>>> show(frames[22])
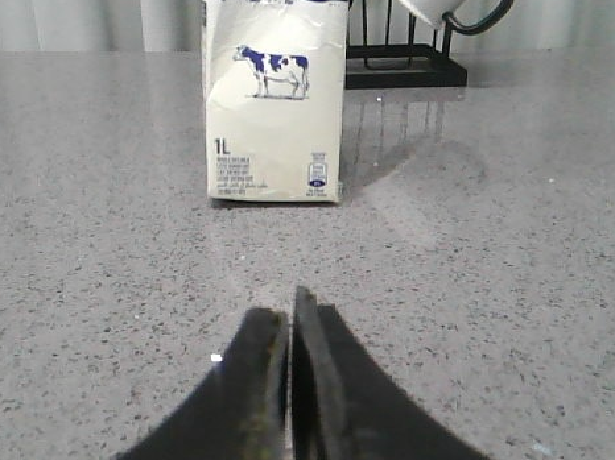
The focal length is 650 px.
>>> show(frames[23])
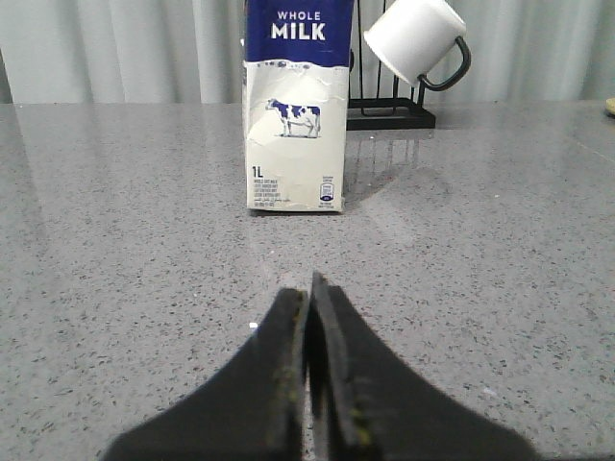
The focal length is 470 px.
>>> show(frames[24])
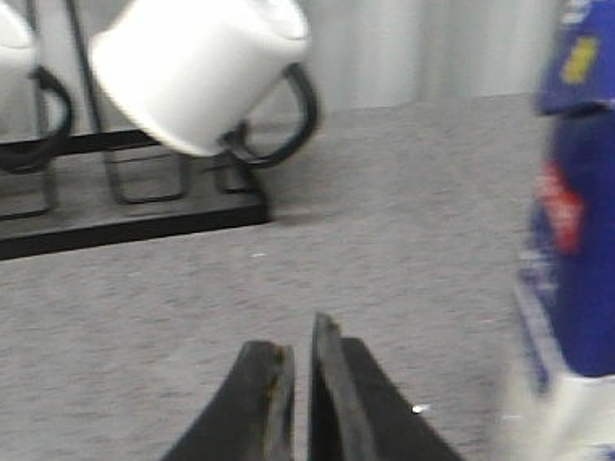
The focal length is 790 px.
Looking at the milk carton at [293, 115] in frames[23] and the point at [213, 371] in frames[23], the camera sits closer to the point at [213, 371] in frames[23].
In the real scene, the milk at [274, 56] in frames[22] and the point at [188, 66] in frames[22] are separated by 37.4 centimeters, point to point.
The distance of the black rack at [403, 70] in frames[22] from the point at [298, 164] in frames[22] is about 32.7 centimeters.
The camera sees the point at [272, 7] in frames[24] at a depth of 43.1 centimeters.
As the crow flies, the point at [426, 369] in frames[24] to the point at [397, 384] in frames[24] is 1.9 centimeters.
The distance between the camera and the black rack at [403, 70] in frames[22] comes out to 63.7 centimeters.
